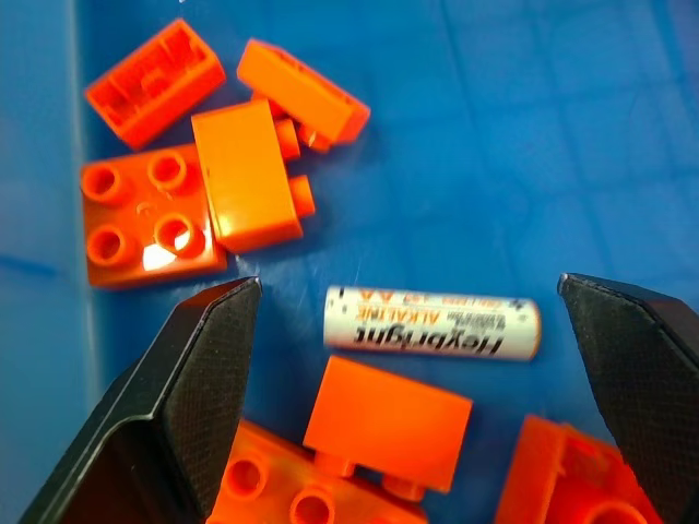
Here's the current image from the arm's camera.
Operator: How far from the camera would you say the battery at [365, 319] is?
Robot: 10 cm
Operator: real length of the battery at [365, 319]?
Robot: 5 cm
